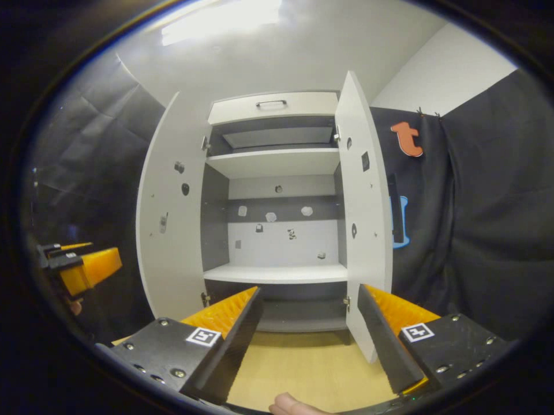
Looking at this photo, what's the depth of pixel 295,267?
I'd say 74.6 cm.
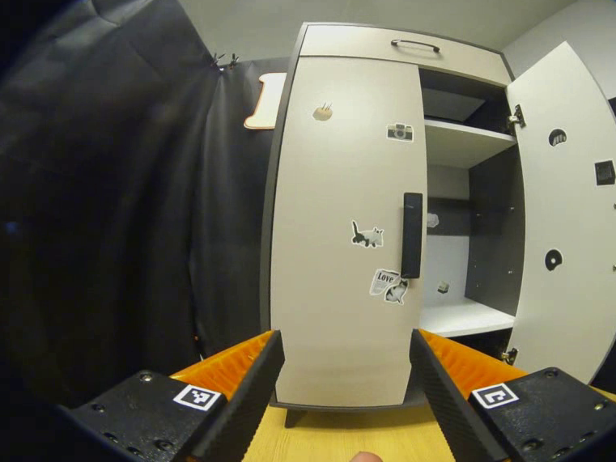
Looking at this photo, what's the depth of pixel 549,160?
I'd say 28.6 cm.
